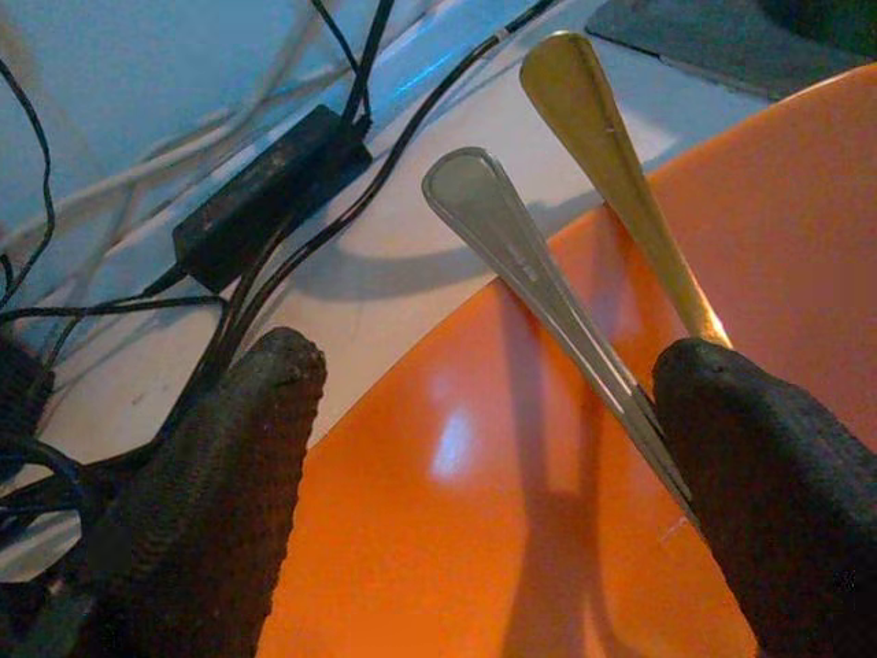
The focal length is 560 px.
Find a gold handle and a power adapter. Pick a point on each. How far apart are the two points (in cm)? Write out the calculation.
Gold handle: pixel (565, 81), depth ≈ 12.0 cm
Power adapter: pixel (315, 161), depth ≈ 34.6 cm
Gap in the image plane ≈ 11.9 cm
Depth gap = 34.6 - 12.0 = 22.6 cm
Distance = √(gap in the image plane² + depth gap²) = √(11.9² + 22.6²) = 25.5 cm
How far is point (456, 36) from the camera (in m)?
0.371
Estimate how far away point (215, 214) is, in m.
0.353
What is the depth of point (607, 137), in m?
0.119
